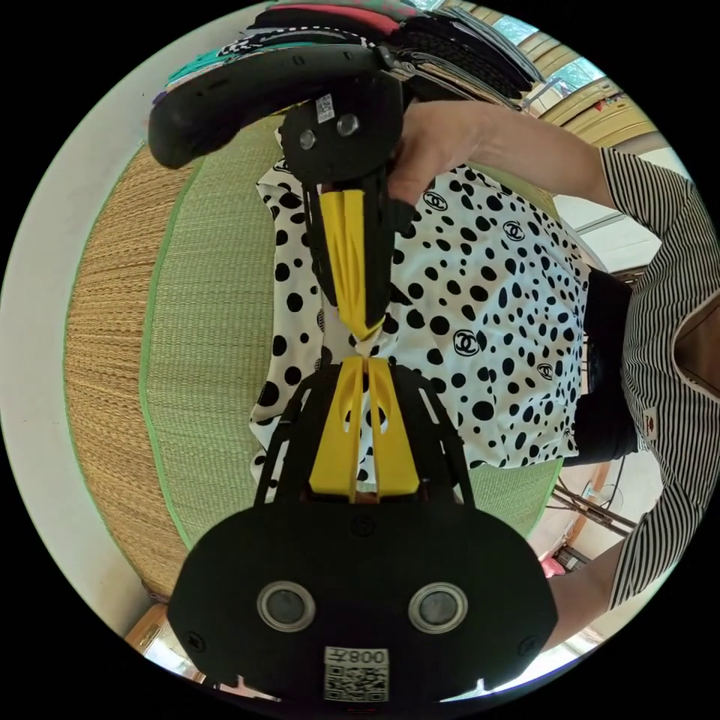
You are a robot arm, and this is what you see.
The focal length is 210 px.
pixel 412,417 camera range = 8.4 cm
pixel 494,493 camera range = 27.0 cm
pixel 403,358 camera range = 21.2 cm
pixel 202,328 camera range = 17.7 cm
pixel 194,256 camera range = 16.9 cm
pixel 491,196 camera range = 21.5 cm
